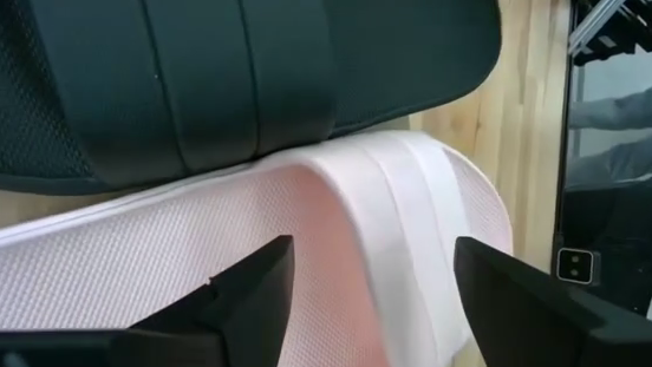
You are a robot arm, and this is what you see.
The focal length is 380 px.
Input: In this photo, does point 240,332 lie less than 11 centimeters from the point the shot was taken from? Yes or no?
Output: Yes.
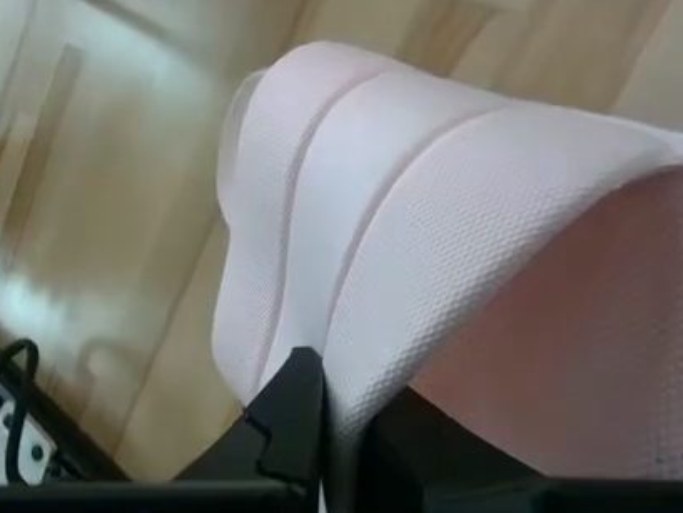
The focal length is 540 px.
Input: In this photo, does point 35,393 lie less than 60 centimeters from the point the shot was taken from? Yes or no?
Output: Yes.
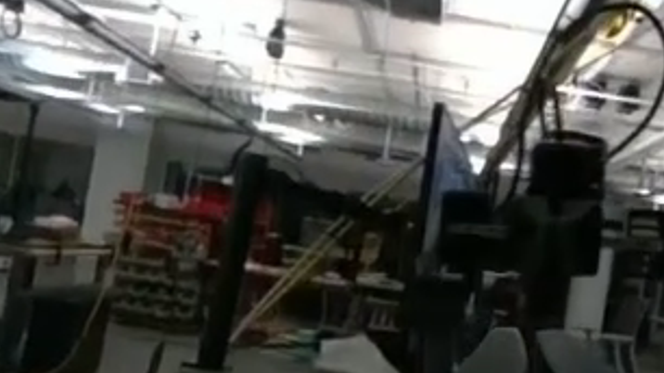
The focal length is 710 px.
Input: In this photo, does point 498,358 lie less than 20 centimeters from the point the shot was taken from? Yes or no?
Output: Yes.
